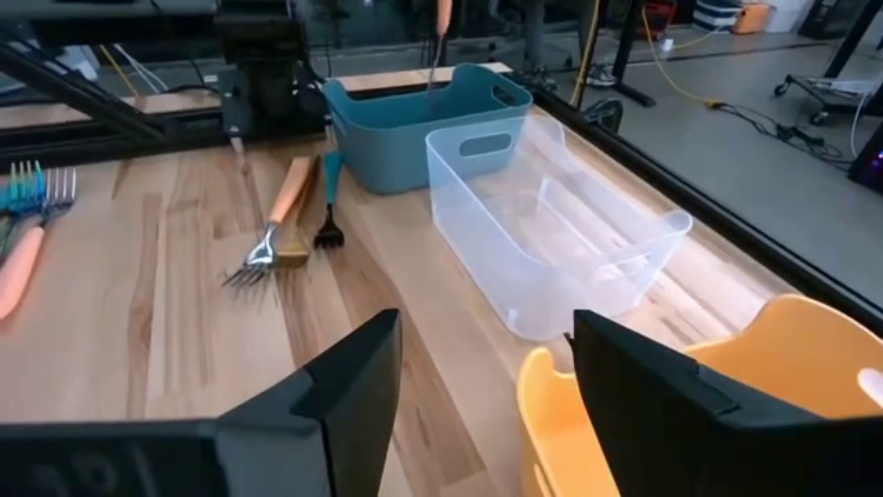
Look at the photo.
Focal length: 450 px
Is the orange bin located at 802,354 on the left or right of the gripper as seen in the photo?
Right.
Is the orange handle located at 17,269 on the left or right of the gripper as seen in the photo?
Left.
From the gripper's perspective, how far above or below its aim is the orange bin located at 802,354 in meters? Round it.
0.09 m down.
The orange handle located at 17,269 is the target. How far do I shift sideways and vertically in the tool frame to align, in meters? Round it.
0.34 m left and 0.08 m down.
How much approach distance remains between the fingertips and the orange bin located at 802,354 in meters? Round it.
0.13 m.
